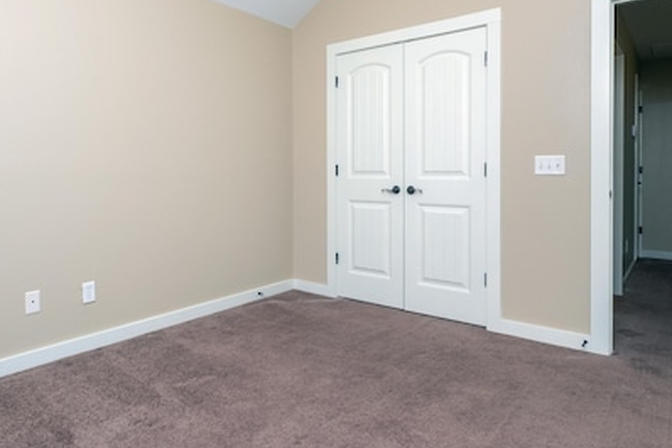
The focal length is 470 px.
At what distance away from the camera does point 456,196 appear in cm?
342

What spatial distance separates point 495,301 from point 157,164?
2.46m

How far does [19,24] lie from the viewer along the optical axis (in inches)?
90.3

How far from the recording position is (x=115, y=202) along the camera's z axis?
2869 millimetres

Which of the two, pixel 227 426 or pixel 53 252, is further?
pixel 53 252

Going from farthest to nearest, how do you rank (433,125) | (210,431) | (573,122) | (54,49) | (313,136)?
(313,136) > (433,125) > (573,122) > (54,49) > (210,431)

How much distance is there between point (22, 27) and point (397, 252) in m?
2.91

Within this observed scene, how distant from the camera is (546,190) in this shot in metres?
3.06

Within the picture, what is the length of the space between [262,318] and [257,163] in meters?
1.27

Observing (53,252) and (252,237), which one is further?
(252,237)

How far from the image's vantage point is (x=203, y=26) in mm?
3289

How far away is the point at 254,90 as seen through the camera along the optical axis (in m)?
3.76

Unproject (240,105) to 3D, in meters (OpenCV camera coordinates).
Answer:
(-0.78, -0.97, 3.66)

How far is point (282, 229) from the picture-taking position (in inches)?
165

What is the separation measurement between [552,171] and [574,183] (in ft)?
0.46

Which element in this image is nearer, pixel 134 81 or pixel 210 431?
pixel 210 431

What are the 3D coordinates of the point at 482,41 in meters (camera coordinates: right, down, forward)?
(0.98, -1.25, 3.17)

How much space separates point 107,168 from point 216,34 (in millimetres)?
1367

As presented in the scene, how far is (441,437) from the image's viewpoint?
2010 mm

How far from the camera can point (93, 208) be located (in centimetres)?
276

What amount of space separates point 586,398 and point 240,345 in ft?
6.07

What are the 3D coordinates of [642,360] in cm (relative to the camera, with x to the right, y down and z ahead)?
(170, 75, 289)

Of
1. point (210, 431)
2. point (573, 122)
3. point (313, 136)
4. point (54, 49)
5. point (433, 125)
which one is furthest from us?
point (313, 136)
